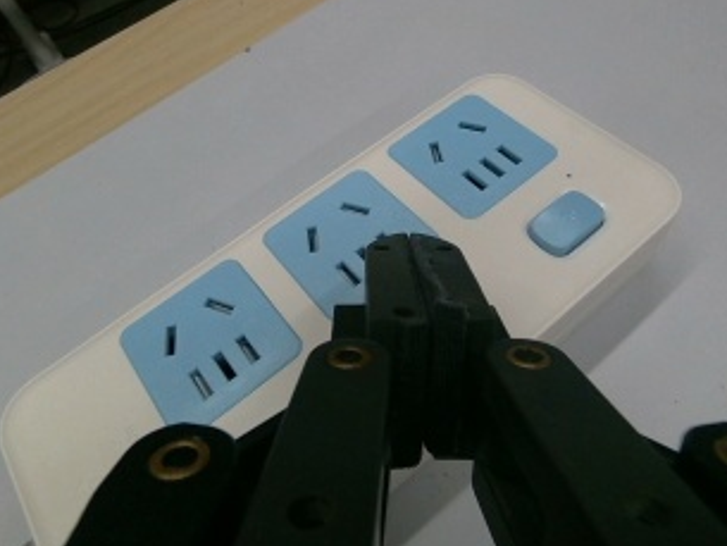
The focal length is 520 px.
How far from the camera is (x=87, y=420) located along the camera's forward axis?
0.115 metres

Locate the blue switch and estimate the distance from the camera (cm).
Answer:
(570, 220), 12.4 cm

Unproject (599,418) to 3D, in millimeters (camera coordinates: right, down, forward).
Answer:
(29, 18, 62)

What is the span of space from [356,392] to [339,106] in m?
0.154

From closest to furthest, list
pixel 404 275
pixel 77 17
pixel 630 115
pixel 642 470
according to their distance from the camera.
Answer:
1. pixel 642 470
2. pixel 404 275
3. pixel 630 115
4. pixel 77 17

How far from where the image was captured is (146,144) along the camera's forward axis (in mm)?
202

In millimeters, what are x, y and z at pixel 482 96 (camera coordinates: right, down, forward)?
(35, -52, 151)

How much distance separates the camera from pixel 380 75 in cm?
20.5

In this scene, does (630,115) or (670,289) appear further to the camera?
(630,115)

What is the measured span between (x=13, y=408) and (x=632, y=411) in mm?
150

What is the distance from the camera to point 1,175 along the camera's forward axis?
0.760 feet

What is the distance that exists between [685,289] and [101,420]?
0.155m

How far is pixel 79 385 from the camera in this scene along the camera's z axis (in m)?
0.120

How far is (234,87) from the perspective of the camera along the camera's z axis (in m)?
0.212

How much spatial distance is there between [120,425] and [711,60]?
8.94 inches

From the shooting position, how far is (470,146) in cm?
14.1

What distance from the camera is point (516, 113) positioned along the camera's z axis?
14.6cm
